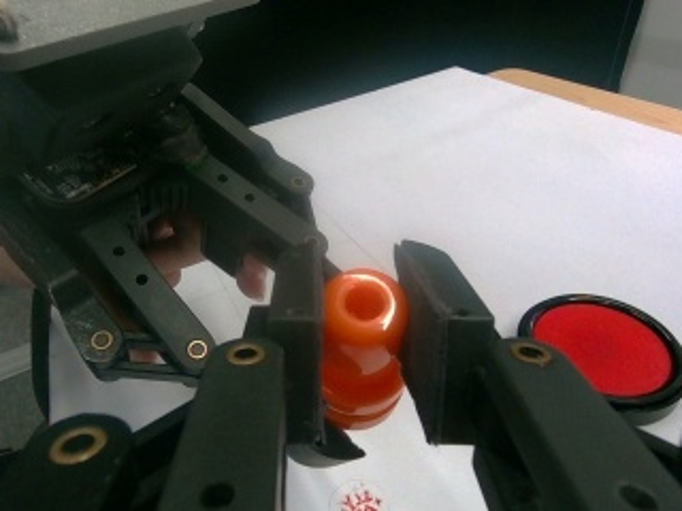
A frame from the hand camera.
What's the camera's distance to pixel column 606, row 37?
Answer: 124.4 cm
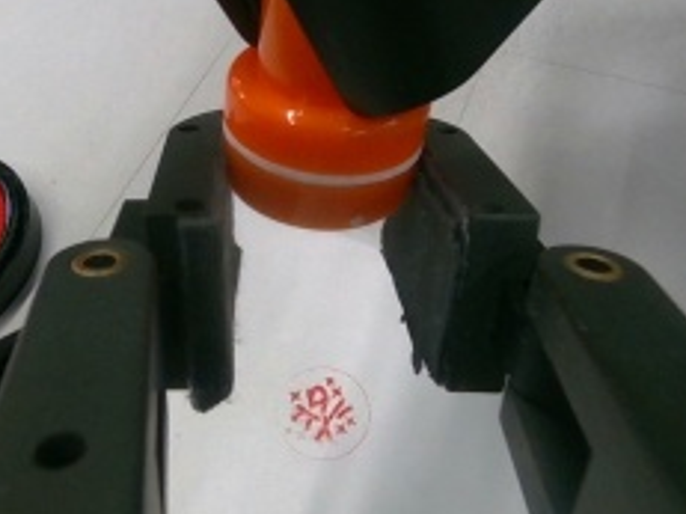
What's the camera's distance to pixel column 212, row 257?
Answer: 7.4 cm
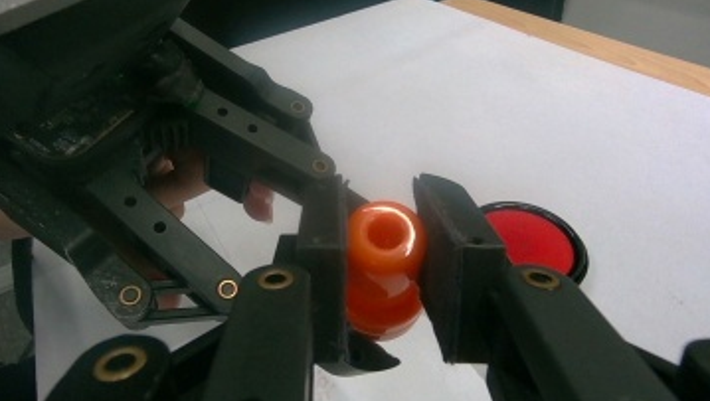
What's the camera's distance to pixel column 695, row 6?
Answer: 130.3 cm
